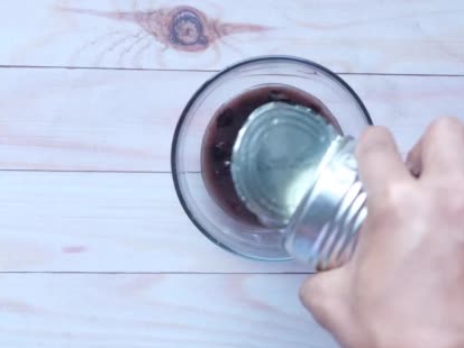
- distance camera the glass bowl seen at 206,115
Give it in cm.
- approx. 84.6 centimeters
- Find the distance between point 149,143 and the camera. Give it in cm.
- approx. 86.1 centimeters
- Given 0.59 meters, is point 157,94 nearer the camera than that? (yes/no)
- no
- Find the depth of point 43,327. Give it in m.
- approx. 0.867 meters
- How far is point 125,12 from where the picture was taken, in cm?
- approx. 86.1 centimeters
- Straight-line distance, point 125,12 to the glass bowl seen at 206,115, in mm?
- approx. 112 millimeters
